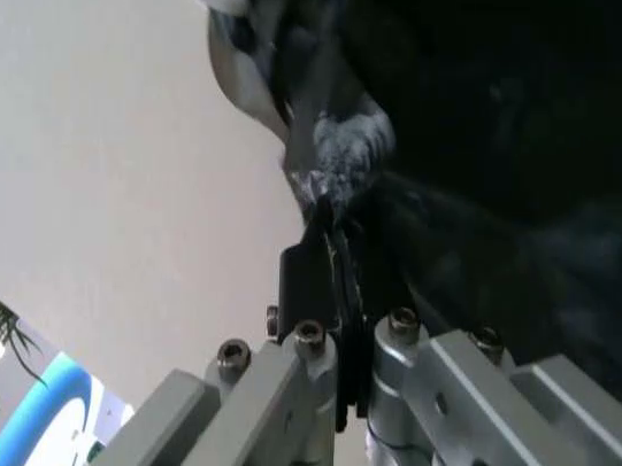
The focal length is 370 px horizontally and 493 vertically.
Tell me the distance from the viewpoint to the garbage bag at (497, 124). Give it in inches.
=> 6.0 inches
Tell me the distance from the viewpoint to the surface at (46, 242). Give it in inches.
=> 16.7 inches
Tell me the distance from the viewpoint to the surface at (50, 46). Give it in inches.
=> 10.4 inches
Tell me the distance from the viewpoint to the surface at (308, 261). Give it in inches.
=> 4.9 inches
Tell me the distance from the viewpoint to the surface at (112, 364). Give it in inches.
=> 20.8 inches
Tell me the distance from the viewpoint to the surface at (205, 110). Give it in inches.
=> 9.3 inches
